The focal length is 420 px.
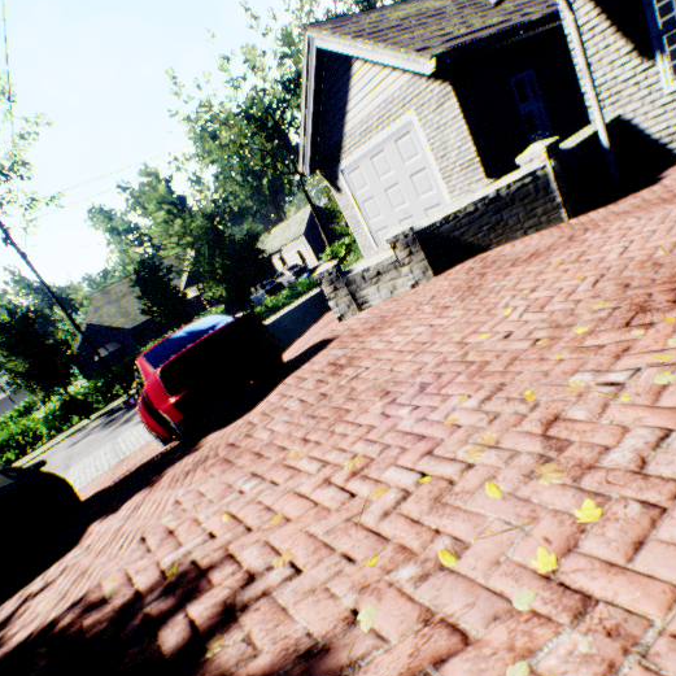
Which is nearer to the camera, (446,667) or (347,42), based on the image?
(446,667)

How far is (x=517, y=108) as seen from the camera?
10.0m

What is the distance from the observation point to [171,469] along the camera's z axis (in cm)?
534

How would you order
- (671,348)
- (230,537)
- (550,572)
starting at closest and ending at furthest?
1. (550,572)
2. (671,348)
3. (230,537)

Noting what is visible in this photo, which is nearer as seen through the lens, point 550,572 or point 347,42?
point 550,572

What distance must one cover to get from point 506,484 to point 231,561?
1752 millimetres

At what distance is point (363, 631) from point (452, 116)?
990 centimetres

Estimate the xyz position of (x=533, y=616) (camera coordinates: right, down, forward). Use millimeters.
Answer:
(689, 983, 1391)

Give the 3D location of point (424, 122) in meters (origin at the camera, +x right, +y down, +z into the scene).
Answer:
(2.00, -4.91, 9.75)

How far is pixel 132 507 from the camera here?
4798 mm

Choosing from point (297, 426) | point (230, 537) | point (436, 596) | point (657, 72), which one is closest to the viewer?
point (436, 596)

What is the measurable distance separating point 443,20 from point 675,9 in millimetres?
5584

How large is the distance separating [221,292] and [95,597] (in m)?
15.7

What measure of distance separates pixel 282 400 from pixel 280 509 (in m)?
2.16

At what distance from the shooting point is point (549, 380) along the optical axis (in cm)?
258

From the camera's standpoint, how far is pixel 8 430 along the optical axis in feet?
78.3

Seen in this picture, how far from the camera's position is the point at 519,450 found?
216cm

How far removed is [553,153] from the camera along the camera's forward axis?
597 centimetres

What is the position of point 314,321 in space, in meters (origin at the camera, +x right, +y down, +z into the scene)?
(-0.69, -0.47, 12.55)

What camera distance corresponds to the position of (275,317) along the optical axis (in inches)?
470

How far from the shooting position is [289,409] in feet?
14.8

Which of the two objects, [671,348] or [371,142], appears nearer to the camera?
[671,348]

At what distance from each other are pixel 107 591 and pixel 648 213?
6416 mm
